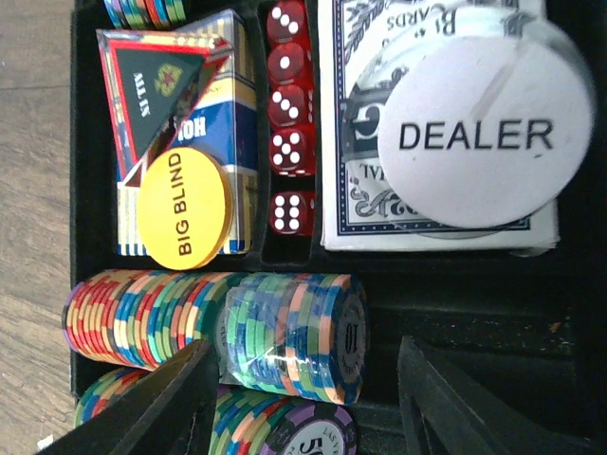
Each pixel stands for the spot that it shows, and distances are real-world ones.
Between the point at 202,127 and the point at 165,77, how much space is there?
0.96 inches

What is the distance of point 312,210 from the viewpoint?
133 mm

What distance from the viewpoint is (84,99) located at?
0.524 ft

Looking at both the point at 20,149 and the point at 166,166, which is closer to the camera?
the point at 166,166

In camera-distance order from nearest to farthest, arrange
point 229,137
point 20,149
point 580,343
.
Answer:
point 580,343 < point 229,137 < point 20,149

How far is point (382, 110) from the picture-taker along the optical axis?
10.9 centimetres

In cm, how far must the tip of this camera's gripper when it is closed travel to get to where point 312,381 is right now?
1.4

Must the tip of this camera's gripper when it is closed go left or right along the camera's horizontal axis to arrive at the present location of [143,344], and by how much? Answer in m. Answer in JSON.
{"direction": "left", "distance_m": 0.057}

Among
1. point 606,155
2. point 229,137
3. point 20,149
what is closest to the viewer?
point 606,155

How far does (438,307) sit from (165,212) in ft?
0.349

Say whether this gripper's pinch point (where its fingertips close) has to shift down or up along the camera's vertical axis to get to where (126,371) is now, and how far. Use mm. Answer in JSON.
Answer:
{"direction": "down", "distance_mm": 27}

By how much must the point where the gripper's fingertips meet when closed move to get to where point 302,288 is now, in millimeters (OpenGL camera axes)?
(-1, 16, -19)

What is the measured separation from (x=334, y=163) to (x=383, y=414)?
3.54 inches

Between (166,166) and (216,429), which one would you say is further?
(166,166)

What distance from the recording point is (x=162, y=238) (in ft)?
0.473

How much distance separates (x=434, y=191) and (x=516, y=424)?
5.4 centimetres

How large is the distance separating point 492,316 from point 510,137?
0.198 ft

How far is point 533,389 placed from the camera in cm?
11.3

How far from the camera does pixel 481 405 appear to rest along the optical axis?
60 millimetres

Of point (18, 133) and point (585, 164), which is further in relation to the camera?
point (18, 133)

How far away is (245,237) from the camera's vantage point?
0.451 ft

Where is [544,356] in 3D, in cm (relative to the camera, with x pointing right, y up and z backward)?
(7.4, -4.0, -11.2)

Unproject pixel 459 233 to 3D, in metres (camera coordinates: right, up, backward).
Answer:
(0.043, -0.002, -0.101)

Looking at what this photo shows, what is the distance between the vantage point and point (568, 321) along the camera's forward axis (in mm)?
109

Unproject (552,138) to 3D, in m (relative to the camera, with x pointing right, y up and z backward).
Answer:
(0.056, 0.020, -0.082)

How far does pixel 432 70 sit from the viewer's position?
0.094 meters

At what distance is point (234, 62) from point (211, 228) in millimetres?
62
